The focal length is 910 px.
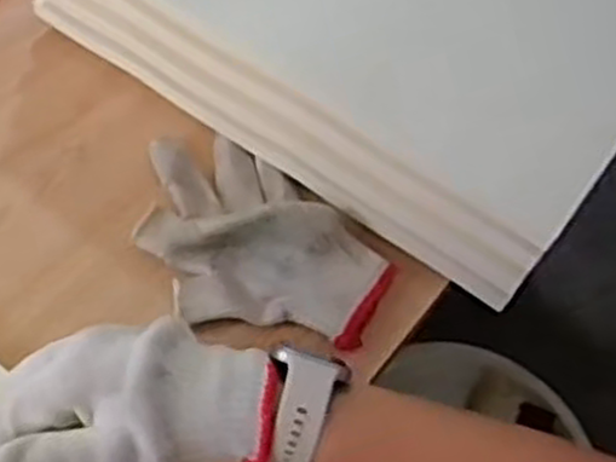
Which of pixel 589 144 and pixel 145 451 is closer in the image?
pixel 145 451

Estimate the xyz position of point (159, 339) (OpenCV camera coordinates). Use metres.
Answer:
(-0.069, 0.050, 0.413)

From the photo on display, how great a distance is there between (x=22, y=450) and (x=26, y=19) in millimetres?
355

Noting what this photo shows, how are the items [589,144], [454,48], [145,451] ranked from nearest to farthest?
[145,451], [589,144], [454,48]

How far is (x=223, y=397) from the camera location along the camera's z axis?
0.403 metres

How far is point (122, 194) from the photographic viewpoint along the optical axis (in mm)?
558

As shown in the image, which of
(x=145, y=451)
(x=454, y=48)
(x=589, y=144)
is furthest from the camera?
(x=454, y=48)

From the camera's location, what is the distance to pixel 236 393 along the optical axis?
1.328 ft

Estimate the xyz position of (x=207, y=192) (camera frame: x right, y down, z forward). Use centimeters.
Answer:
(-6.4, -2.4, 56.5)

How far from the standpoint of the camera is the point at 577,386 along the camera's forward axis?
1.421 meters

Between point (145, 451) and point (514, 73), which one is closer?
point (145, 451)

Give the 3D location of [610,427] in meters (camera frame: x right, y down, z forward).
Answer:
(0.422, 0.281, 1.422)

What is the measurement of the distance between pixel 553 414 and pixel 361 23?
45.5 cm

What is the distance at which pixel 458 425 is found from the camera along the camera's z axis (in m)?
0.410

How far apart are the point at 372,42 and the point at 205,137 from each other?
0.121 meters

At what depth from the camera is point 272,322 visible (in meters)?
0.526

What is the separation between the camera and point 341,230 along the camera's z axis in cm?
55.3

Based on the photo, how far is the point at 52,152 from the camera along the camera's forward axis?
566 millimetres

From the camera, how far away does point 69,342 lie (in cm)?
42.5

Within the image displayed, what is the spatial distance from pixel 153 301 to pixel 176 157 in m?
0.103

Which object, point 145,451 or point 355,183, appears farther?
point 355,183

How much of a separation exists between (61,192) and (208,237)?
0.099 metres

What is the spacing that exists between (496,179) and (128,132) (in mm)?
229
